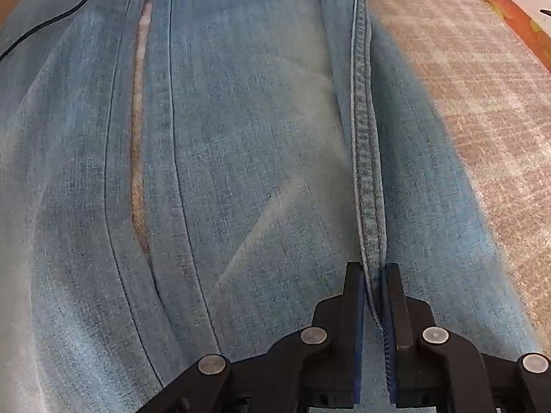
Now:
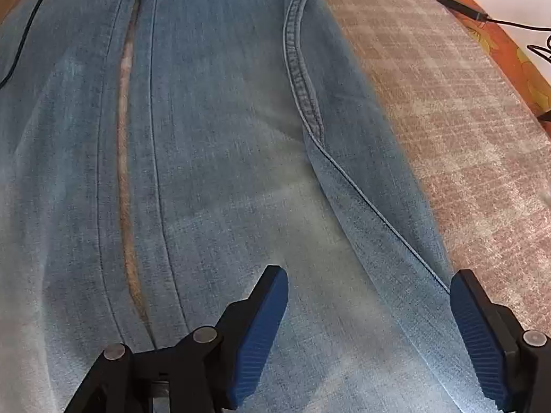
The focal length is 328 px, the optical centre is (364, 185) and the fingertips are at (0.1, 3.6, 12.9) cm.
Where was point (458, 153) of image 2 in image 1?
[482, 98]
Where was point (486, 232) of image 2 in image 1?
[516, 172]
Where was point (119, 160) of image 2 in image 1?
[134, 98]
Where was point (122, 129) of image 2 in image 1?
[139, 72]
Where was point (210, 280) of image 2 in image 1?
[223, 205]
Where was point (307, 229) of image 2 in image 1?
[330, 154]
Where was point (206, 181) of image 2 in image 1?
[224, 111]
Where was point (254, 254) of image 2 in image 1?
[273, 177]
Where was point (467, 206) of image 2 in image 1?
[495, 146]
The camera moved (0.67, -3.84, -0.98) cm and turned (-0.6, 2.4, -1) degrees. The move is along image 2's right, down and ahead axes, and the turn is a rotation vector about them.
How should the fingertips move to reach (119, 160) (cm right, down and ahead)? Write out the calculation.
In image 1: (134, 98)
Lens distortion: too large to triangulate
Depth ≈ 14.6 cm
Right of the camera ≈ -13.8 cm
Down from the camera ≈ -1.4 cm
From the fingertips = (right, down, depth) - fingertips = (-13.8, -1.4, 14.6) - (0.1, 3.6, 12.9) = (-13.9, -5.0, 1.7) cm
Between the fingers? no
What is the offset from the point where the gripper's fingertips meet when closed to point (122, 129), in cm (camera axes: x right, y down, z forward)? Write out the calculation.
In image 1: (139, 72)
Lens distortion: too large to triangulate
Depth ≈ 15.6 cm
Right of the camera ≈ -14.6 cm
Down from the camera ≈ -3.4 cm
From the fingertips = (right, down, depth) - fingertips = (-14.6, -3.4, 15.6) - (0.1, 3.6, 12.9) = (-14.7, -7.0, 2.7) cm
Between the fingers? no
